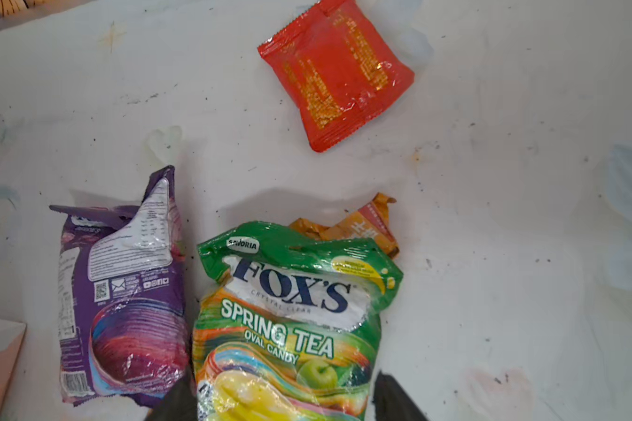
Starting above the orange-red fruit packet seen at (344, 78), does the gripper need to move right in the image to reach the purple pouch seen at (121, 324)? no
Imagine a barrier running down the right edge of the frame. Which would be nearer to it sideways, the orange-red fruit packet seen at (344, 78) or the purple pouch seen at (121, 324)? the orange-red fruit packet
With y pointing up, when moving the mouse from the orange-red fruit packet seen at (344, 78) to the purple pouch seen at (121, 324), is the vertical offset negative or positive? negative
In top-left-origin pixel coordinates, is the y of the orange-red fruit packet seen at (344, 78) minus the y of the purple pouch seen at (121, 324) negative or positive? negative
